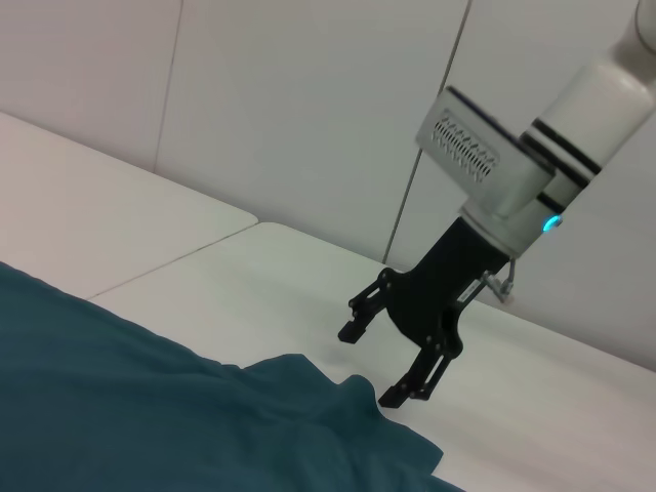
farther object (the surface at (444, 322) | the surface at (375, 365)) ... the surface at (375, 365)
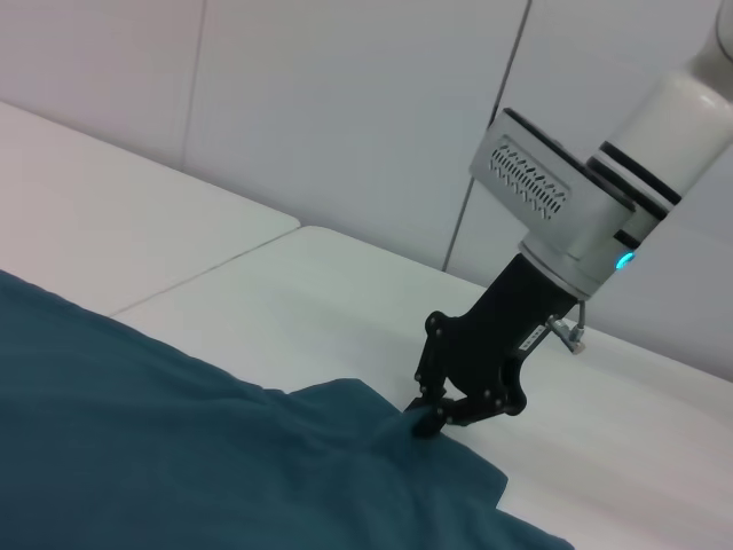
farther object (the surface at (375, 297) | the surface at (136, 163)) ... the surface at (136, 163)
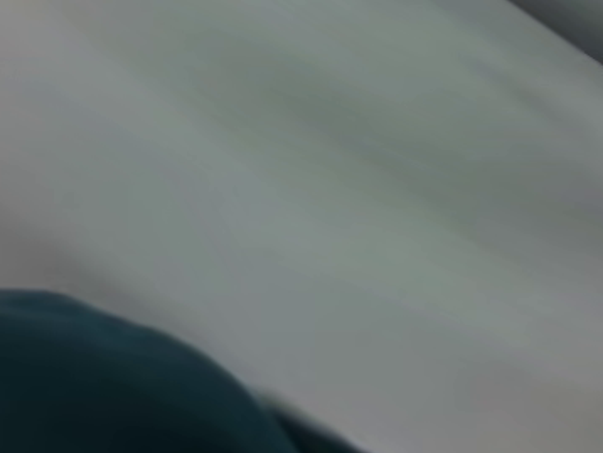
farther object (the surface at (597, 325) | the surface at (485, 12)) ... the surface at (485, 12)
